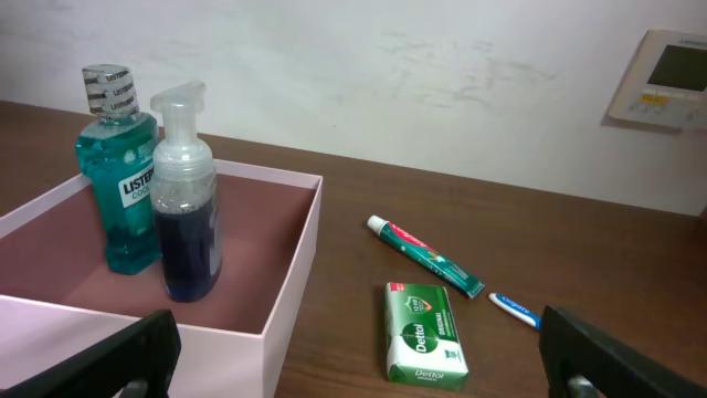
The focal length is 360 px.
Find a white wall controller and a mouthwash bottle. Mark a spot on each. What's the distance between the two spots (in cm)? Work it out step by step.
White wall controller: at (661, 95), depth: about 51.2 cm
Mouthwash bottle: at (116, 142), depth: about 26.6 cm
Offset across the image: about 63.2 cm
Depth offset = 51.2 - 26.6 = 24.6 cm
Distance = sqrt(offset across the image^2 + depth offset^2) = sqrt(63.2^2 + 24.6^2) = 67.8 cm
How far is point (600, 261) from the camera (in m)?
0.45
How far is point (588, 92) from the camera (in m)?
0.54
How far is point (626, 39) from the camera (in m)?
0.50
